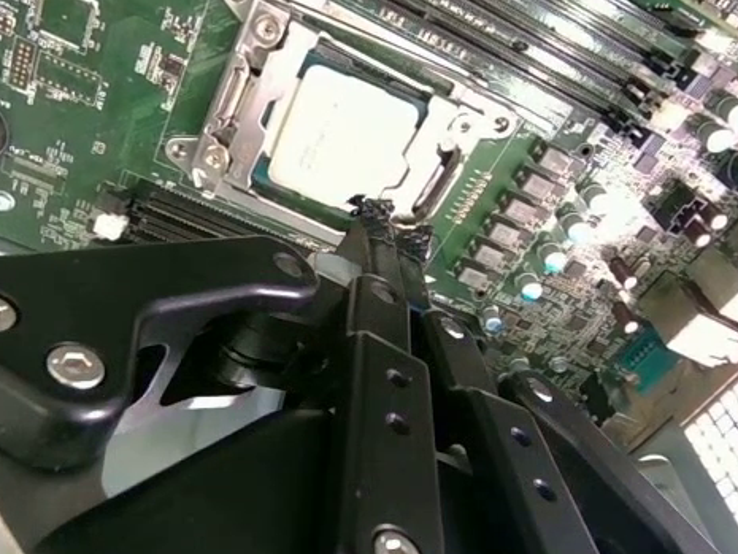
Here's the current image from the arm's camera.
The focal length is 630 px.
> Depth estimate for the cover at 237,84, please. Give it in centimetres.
It's 19.6 cm away.
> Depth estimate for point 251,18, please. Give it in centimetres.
It's 18.7 cm away.
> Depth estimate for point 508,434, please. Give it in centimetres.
It's 9.2 cm away.
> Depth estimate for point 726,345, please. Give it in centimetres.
It's 23.2 cm away.
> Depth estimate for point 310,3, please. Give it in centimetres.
It's 18.8 cm away.
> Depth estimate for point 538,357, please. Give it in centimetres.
It's 27.1 cm away.
